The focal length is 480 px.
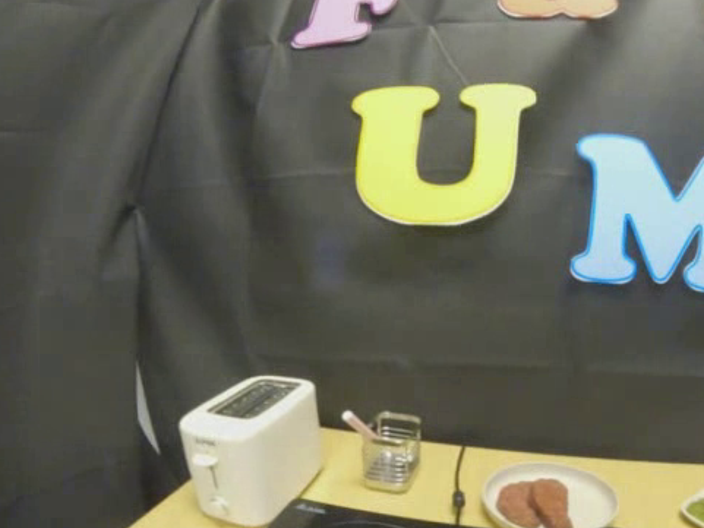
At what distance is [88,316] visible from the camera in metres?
0.887

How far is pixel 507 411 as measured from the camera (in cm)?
83.3

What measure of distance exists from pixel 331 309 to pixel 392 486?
42.1 centimetres

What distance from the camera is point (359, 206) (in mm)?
939

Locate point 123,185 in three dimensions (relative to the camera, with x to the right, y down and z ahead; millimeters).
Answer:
(-534, -234, 983)

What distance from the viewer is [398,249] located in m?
0.911

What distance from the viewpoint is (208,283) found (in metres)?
1.049

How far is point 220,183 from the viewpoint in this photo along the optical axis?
41.06 inches

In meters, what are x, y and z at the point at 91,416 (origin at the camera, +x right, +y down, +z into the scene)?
(-0.583, 0.308, 0.849)

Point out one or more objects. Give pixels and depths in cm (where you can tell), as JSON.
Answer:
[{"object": "wire holder", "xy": [394, 454]}, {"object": "white toaster", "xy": [251, 467], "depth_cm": 57.4}]

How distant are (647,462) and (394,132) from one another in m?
0.920

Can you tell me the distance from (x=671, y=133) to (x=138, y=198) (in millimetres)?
1143

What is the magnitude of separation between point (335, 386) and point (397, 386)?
0.445ft

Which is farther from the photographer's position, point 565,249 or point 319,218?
point 319,218

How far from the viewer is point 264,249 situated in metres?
1.010

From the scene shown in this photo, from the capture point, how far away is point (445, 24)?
89.8 cm

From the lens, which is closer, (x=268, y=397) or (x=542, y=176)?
(x=268, y=397)

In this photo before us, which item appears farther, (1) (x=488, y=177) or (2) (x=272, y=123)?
(2) (x=272, y=123)
